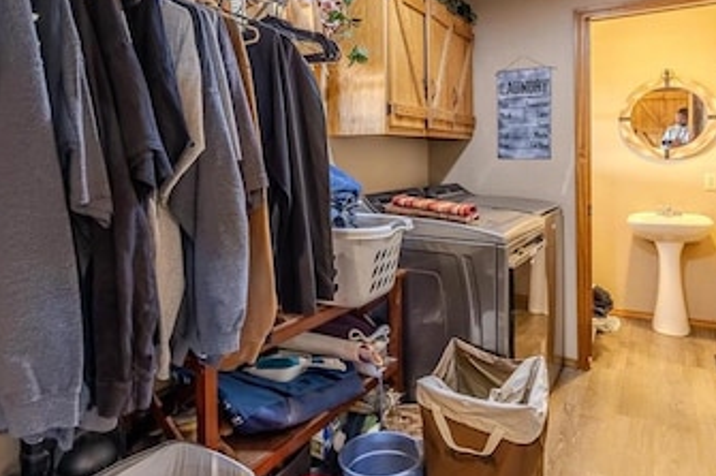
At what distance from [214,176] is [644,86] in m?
4.10

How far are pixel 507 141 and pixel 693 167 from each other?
164 centimetres

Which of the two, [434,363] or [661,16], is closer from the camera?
[434,363]

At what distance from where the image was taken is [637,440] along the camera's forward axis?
2722 millimetres

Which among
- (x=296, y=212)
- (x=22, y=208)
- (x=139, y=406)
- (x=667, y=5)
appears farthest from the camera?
(x=667, y=5)

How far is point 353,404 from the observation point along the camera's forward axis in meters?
1.99

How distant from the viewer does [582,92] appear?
3236 mm

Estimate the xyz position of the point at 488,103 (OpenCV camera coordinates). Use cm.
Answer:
(81, -89, 349)

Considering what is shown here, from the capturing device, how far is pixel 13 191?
70 centimetres

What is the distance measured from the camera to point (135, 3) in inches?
37.0

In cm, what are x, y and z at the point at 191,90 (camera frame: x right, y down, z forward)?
(-34, -30, 100)

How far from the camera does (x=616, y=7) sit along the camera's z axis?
122 inches

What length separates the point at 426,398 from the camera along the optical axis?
1.86m

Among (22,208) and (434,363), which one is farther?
(434,363)

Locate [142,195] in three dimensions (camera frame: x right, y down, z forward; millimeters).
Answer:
(-379, -76, 884)

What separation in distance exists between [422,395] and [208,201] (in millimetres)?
1127

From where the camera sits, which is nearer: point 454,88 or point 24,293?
point 24,293

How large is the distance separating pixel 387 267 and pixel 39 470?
3.96 feet

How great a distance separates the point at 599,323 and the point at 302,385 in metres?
2.98

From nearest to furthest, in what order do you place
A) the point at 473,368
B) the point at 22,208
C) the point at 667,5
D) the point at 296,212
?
the point at 22,208 → the point at 296,212 → the point at 473,368 → the point at 667,5

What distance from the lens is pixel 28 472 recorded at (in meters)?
1.15

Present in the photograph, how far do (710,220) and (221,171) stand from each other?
3.96m

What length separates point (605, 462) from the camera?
2.54 meters
